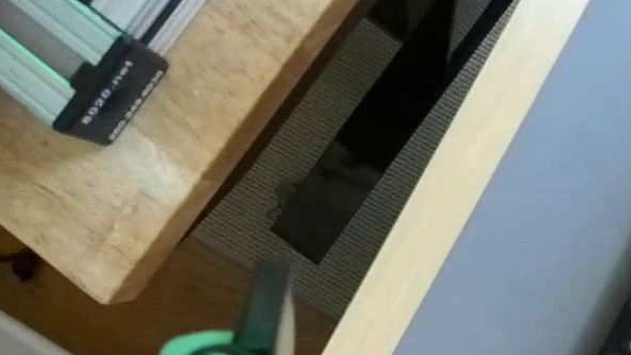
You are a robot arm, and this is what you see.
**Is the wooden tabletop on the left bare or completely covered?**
It is mostly bare, with a metal item at its upper left.

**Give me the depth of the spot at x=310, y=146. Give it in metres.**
1.034

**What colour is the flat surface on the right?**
Greyish blue.

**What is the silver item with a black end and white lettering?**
It looks like a piece of slotted aluminium extrusion with a black end cap.

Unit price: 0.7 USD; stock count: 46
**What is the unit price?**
0.7 USD

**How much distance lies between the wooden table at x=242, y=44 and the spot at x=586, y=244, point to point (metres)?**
0.269

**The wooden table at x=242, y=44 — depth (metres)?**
0.284

